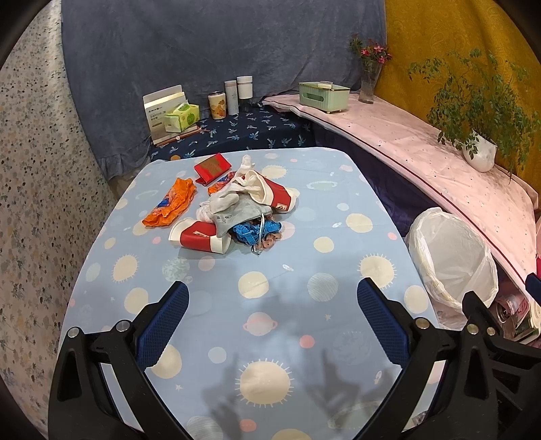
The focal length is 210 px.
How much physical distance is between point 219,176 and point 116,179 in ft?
2.55

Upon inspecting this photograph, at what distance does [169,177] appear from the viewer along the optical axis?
1.737 feet

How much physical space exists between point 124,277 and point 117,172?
0.79m

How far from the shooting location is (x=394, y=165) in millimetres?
502

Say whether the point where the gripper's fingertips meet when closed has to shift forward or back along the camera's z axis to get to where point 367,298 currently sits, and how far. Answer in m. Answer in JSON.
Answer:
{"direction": "back", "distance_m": 0.034}

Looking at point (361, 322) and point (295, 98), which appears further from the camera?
point (295, 98)

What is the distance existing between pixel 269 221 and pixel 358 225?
17.0cm

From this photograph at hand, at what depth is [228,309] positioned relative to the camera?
0.879 ft

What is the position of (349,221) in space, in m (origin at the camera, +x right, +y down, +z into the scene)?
(0.148, 0.004, 0.376)

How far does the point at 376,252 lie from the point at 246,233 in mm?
221

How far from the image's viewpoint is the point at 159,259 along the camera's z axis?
33.0 cm

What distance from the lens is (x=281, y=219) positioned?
0.39 metres

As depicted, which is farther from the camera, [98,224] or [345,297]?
[98,224]

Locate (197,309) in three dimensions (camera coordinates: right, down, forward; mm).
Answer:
(-106, 129, 266)

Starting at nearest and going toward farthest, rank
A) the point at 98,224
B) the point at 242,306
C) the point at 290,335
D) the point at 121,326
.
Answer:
the point at 121,326
the point at 290,335
the point at 242,306
the point at 98,224

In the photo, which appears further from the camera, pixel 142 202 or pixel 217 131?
pixel 217 131

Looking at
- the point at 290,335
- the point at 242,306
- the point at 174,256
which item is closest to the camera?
the point at 290,335

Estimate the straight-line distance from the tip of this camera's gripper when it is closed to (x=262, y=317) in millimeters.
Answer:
161

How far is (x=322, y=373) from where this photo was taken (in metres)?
0.20

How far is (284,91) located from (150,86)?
0.73 metres

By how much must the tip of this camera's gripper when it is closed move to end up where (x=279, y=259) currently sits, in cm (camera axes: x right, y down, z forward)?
(1.3, 2.8, 19.4)

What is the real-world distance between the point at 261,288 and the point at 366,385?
20.4cm

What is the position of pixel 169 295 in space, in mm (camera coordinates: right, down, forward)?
(-50, 37, 88)

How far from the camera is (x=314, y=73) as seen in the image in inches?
39.16

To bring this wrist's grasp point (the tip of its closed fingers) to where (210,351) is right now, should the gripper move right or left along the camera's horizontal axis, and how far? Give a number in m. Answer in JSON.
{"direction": "left", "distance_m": 0.079}

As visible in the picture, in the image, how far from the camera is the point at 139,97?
0.70m

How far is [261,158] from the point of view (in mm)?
556
